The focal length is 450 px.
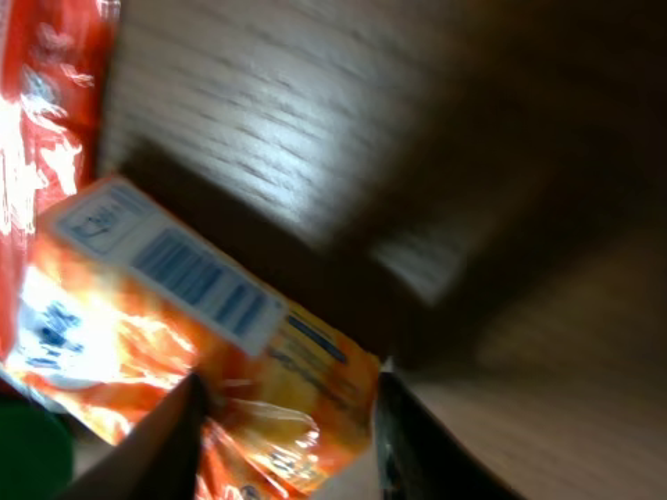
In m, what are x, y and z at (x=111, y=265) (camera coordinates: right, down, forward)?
(-0.041, 0.003, 0.079)

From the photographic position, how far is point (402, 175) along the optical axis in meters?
0.078

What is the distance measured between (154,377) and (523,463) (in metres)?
0.082

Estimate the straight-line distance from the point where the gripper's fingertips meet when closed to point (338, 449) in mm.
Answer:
15

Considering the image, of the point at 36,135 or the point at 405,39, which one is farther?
the point at 36,135

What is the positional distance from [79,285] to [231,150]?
38 mm

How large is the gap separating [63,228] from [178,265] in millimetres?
22

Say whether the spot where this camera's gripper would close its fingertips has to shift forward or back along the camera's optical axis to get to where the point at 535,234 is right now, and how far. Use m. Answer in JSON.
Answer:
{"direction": "back", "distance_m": 0.018}

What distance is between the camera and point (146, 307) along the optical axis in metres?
0.079

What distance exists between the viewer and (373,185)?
0.080m

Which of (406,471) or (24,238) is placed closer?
(406,471)

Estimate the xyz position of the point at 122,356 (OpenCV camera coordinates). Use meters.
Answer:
(-0.042, 0.021, 0.086)

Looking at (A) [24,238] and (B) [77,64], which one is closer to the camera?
(B) [77,64]

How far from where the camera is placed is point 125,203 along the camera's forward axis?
0.087 m

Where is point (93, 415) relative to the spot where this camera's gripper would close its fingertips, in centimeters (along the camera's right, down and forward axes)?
(-4.5, 0.4, 0.4)

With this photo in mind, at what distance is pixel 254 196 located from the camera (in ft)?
0.289

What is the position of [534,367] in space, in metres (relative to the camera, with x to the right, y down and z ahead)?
(0.038, 0.022, 0.090)

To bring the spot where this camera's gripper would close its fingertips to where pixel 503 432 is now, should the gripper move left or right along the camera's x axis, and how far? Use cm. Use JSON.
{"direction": "right", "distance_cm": 4.7}

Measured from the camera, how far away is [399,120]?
7.3 centimetres

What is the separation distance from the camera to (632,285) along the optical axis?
0.076 metres

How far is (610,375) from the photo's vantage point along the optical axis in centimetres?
8.6

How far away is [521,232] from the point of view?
3.03 inches

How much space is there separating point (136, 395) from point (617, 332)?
0.300 feet

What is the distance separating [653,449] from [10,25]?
0.470ft
